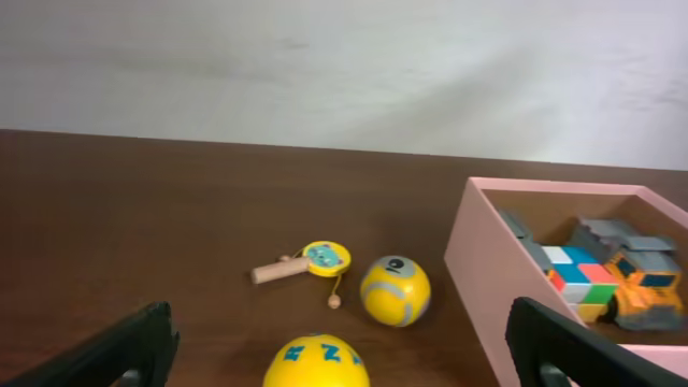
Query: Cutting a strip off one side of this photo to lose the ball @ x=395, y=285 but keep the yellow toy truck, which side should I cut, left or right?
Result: left
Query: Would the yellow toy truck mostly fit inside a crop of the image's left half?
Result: no
